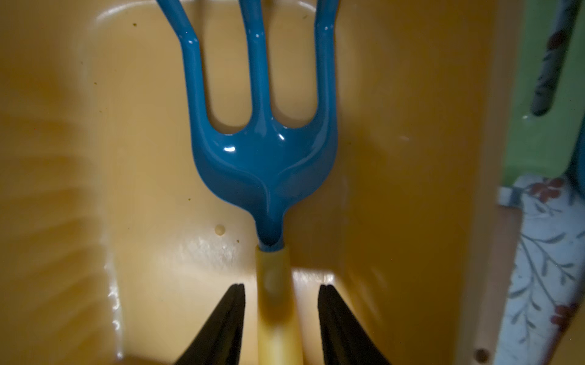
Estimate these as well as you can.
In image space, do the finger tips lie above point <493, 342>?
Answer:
Yes.
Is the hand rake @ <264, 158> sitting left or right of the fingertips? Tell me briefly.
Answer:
Left, judging by the image.
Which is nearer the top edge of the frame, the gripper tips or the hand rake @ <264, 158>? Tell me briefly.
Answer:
The hand rake @ <264, 158> is closer to the top edge than the gripper tips.
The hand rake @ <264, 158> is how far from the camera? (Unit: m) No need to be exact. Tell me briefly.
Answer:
I'd estimate 0.10 metres.
